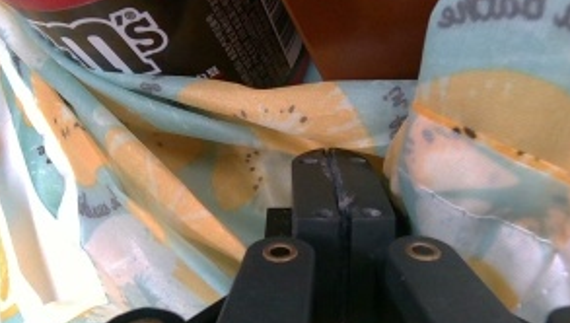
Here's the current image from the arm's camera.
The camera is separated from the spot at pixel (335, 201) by 8.1 cm.
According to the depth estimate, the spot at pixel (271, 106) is 9.4 cm from the camera.
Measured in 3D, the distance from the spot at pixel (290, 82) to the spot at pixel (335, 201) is 5.4 cm.
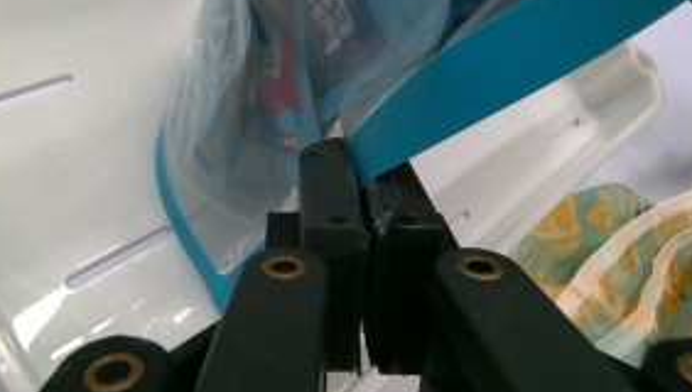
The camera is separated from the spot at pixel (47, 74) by 17.0 cm.
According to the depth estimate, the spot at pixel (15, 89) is 16.0 cm from the camera.
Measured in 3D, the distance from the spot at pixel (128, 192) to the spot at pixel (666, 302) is 19.8 cm.
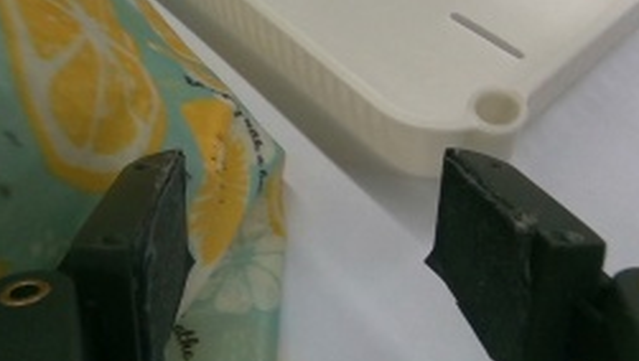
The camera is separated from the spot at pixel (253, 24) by 21.1 cm.
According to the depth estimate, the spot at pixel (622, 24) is 18.8 cm from the camera.
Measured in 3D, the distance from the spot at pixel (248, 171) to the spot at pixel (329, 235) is 4.3 cm.
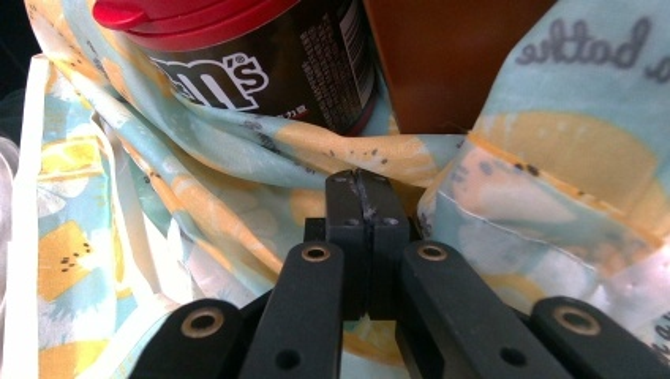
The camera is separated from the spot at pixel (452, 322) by 5.4 cm.
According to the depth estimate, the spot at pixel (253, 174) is 11.1 cm from the camera.
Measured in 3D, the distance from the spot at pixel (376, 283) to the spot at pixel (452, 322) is 2.6 cm.
